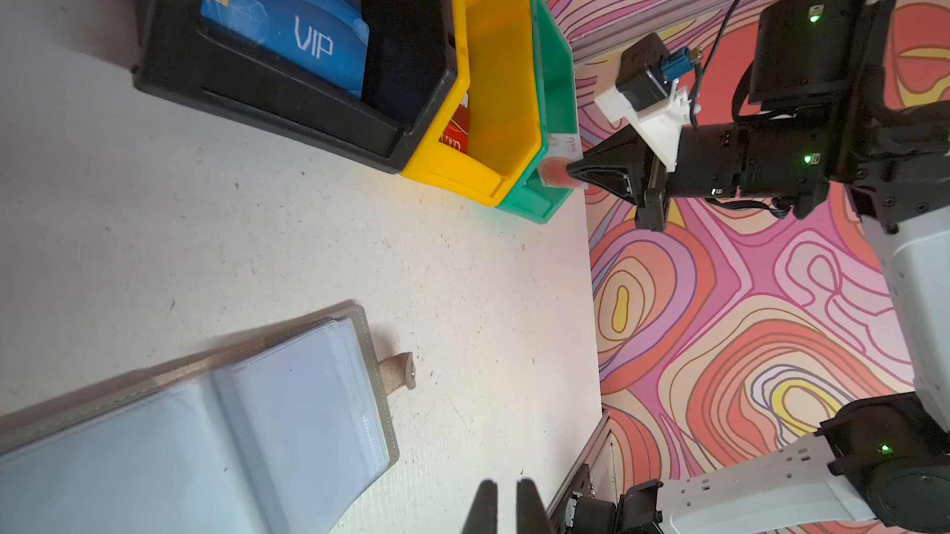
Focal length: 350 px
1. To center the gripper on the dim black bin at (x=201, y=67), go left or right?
Left.
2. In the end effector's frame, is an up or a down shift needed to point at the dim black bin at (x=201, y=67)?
Up.
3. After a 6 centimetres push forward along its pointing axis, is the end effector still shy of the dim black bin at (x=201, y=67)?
Yep.
